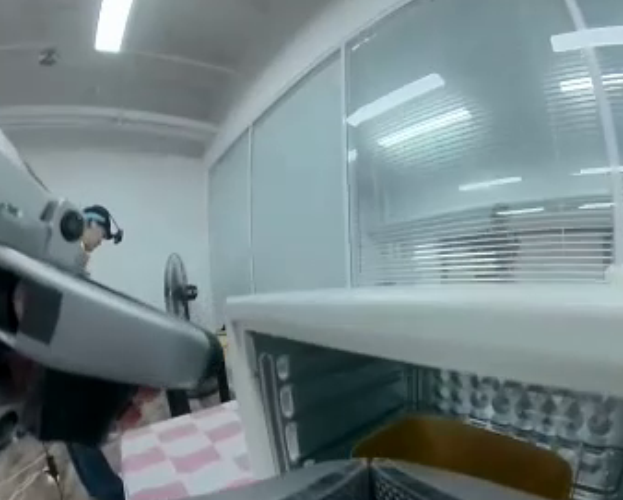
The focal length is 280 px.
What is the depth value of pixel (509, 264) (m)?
About 0.756 meters from the camera.
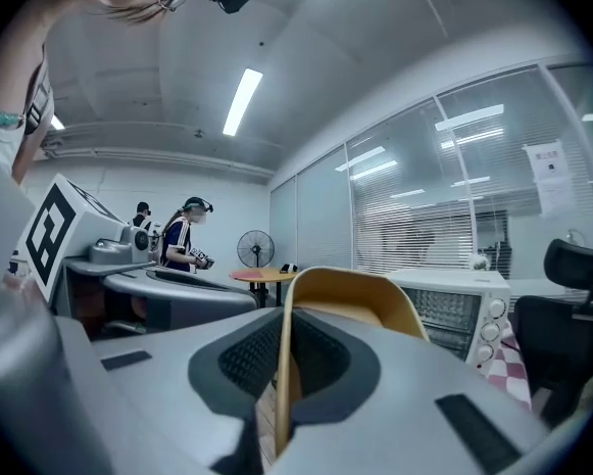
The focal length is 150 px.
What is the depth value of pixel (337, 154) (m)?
About 1.787 meters from the camera.
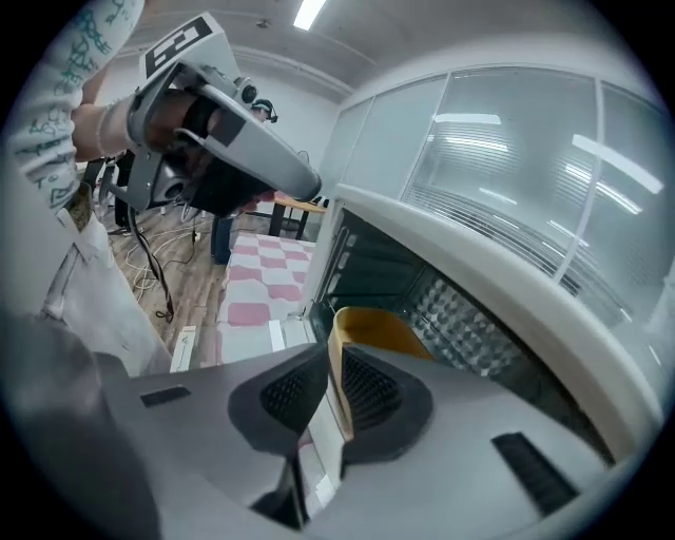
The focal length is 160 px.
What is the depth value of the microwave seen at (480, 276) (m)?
About 0.062 meters from the camera.
